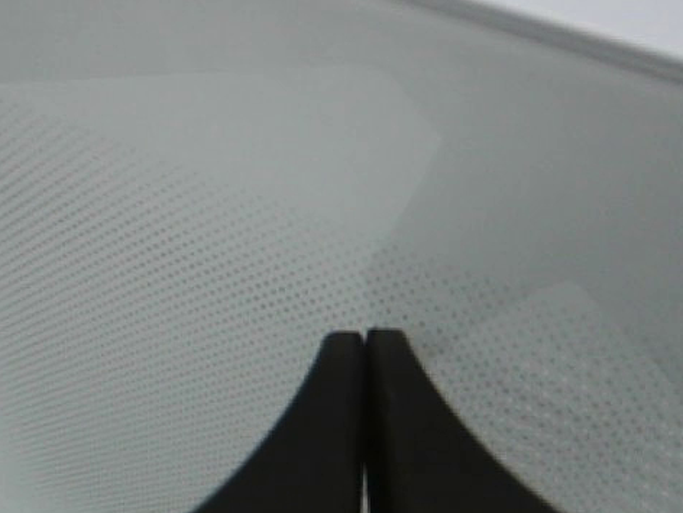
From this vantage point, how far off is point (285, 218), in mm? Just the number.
121
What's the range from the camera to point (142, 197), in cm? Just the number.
13
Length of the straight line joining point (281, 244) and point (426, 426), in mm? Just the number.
48
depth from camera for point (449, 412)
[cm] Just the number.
9
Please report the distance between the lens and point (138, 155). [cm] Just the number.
12
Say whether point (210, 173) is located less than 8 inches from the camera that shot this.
yes
